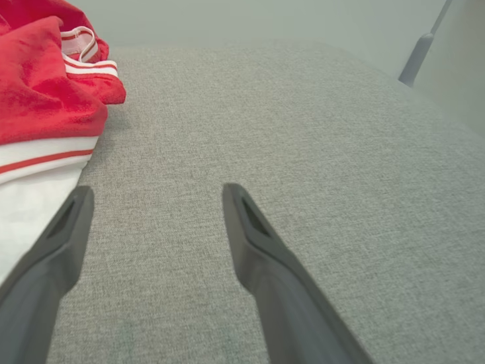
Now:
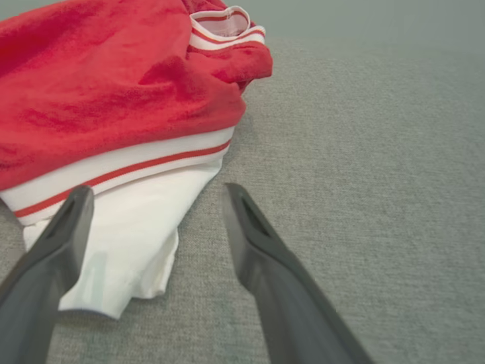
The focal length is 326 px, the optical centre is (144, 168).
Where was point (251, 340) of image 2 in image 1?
[72, 294]
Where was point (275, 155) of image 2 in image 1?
[110, 147]
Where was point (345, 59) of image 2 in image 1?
[186, 59]
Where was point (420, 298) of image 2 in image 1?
[209, 236]
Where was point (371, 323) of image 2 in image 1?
[168, 262]
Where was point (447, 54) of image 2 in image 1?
[273, 43]
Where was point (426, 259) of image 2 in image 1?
[218, 206]
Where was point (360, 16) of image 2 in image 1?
[224, 18]
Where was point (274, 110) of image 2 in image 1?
[116, 110]
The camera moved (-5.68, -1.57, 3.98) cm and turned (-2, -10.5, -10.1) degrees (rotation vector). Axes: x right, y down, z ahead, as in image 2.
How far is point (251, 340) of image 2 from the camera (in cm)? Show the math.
In image 1: (72, 294)
Lens distortion: small
Without the rotation = (72, 294) rotated by (2, 10.5, 10.1) degrees = (114, 269)
Shift in x = 114 - 251 = -137 px
Pixels from centre = 114 - 144 = -30 px
Depth = (focal length * move right - pixels from centre * move ahead) / shift = (326 * (-5.68) - (-30) * 3.98) / (-137) = (-1851.68 - (-119.4)) / (-137) = -1732.28 / (-137) = 12.6 cm
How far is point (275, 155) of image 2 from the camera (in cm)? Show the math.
In image 1: (110, 147)
Lens distortion: small
Without the rotation = (110, 147) rotated by (2, 10.5, 10.1) degrees = (175, 135)
Shift in x = 175 - 275 = -100 px
Pixels from centre = 175 - 144 = 31 px
Depth = (focal length * move right - pixels from centre * move ahead) / shift = (326 * (-5.68) - 31 * 3.98) / (-100) = (-1851.68 - 123.38) / (-100) = -1975.06 / (-100) = 19.8 cm
